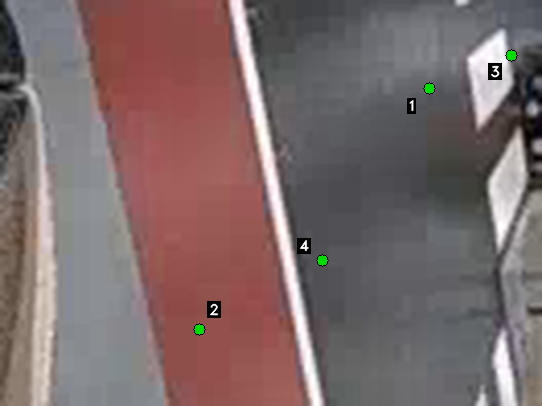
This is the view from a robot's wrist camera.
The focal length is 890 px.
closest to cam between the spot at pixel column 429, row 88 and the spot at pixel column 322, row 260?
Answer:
The spot at pixel column 322, row 260.
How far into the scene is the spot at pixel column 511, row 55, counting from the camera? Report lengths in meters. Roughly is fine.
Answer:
8.4 meters.
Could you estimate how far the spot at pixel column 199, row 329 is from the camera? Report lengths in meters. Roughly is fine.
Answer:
2.6 meters.
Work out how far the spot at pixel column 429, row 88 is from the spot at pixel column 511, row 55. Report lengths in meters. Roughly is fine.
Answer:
3.4 meters.
